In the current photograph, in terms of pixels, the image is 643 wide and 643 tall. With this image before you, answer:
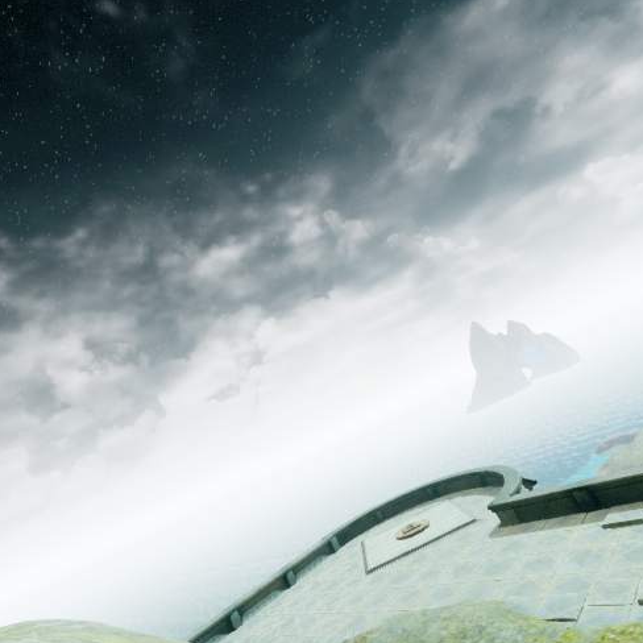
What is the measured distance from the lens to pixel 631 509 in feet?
49.2

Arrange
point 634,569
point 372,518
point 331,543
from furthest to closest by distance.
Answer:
1. point 372,518
2. point 331,543
3. point 634,569

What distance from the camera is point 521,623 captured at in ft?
36.2

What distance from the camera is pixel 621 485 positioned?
51.8ft

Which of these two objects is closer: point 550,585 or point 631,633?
point 631,633

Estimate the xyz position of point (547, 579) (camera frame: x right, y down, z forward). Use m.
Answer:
(6.46, 7.42, 13.45)

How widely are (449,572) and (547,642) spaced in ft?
24.2

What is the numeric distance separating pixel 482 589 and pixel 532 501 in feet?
15.8

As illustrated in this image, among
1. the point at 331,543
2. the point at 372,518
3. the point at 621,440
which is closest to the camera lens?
the point at 331,543

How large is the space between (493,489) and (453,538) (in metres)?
5.71

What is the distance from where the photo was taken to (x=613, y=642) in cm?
904

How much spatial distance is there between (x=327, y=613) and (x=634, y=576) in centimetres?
1140

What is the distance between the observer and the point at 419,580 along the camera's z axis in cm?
1733

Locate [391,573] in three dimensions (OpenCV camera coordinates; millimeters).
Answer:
(2859, 10709, 19259)

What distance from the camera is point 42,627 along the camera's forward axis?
48.6 feet

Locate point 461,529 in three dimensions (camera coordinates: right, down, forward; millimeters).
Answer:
(6273, 9425, 20733)

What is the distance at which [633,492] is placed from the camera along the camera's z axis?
1566 centimetres

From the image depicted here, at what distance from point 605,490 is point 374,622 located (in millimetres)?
9314

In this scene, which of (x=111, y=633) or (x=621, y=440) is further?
(x=621, y=440)

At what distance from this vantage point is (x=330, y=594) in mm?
20126

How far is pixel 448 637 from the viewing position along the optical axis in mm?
11641

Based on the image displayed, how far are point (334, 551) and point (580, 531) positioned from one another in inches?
605

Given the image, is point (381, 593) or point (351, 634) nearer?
point (351, 634)
